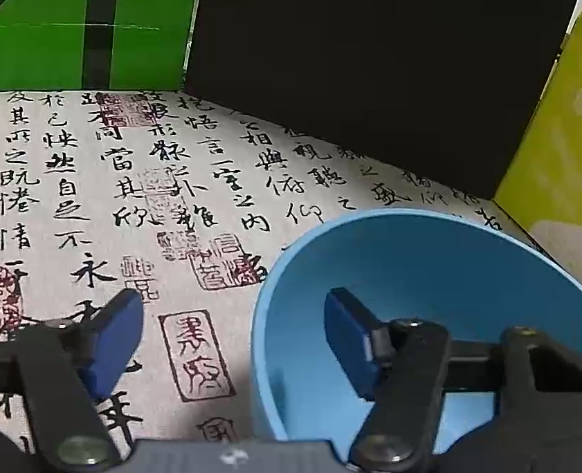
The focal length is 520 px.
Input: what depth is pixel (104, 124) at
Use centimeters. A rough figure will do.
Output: About 34 centimetres
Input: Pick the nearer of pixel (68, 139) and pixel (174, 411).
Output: Pixel (174, 411)
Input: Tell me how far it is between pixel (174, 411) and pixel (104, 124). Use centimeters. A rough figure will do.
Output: About 22 centimetres
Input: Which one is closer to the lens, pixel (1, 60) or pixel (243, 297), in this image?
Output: Pixel (243, 297)
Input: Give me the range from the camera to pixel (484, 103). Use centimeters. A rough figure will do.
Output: About 35 centimetres
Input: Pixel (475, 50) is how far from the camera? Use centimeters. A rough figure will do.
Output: About 33 centimetres
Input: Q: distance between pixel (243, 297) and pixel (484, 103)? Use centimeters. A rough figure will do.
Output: About 23 centimetres
